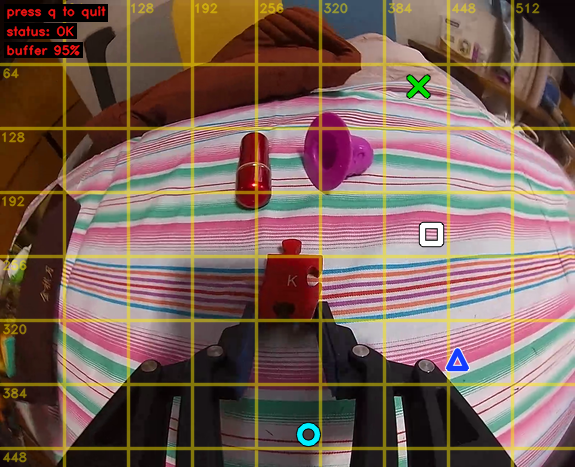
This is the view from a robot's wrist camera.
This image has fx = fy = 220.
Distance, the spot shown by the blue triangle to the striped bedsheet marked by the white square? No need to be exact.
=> Around 3 inches
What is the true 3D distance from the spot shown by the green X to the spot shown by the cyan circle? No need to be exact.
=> Around 17 inches
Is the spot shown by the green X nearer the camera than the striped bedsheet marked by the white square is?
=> No
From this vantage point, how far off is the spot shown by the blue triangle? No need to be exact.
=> Around 4 inches
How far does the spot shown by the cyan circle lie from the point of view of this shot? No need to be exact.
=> Around 3 inches
